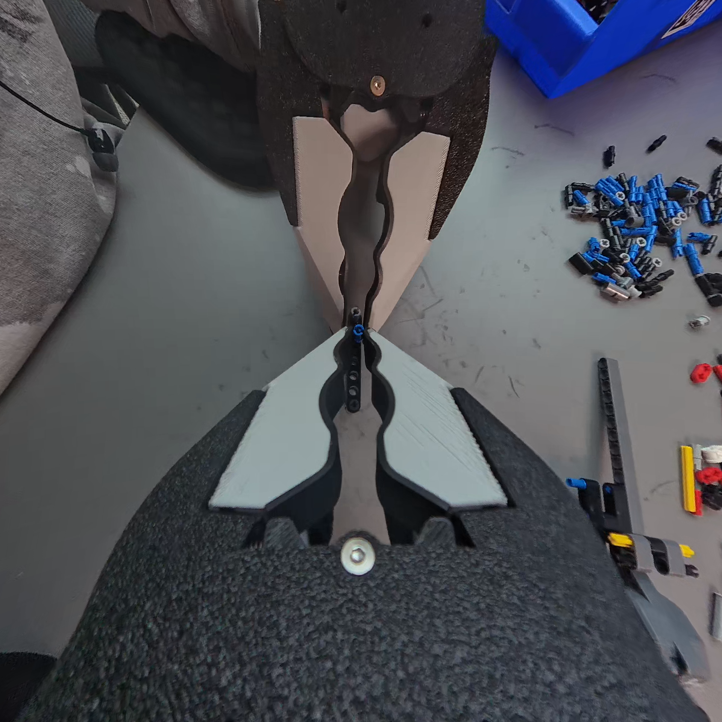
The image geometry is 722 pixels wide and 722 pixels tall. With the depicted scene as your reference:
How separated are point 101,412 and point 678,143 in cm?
47.3

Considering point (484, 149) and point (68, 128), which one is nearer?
point (68, 128)

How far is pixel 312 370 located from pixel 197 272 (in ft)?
0.47

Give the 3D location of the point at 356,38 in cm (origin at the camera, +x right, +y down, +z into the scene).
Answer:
(-0.2, -11.6, 10.9)

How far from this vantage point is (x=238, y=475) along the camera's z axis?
0.07 metres

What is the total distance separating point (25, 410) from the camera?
0.17 meters

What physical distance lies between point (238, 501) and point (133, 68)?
29.3 cm

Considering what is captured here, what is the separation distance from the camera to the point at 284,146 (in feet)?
0.41

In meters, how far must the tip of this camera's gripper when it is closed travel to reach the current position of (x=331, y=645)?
0.12

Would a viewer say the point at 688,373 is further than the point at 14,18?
Yes

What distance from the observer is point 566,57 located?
21.6 centimetres

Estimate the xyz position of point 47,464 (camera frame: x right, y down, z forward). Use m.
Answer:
(-0.172, 0.057, 0.166)

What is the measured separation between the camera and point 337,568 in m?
0.05

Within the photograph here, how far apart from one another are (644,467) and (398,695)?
238mm

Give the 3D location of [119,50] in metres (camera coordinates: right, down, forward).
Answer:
(-0.163, -0.209, 0.204)

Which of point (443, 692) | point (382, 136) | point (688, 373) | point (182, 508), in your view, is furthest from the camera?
point (688, 373)

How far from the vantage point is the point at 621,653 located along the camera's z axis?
4.4 centimetres

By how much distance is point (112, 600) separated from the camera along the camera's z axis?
4.9 cm

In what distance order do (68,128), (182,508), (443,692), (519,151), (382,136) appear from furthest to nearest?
(519,151)
(68,128)
(382,136)
(182,508)
(443,692)

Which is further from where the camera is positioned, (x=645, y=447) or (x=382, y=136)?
(x=645, y=447)

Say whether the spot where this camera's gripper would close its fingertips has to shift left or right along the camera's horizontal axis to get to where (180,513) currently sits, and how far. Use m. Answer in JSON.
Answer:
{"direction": "left", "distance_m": 0.037}

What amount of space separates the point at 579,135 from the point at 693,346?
7.33 inches

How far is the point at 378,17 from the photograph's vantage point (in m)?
0.11

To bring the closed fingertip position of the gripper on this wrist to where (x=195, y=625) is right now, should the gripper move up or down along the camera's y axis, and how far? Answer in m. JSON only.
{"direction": "down", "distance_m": 0.053}

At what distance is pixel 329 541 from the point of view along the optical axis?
0.560ft

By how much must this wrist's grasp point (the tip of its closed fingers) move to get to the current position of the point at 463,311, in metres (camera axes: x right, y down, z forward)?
(0.070, -0.019, 0.054)

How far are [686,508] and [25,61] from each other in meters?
0.46
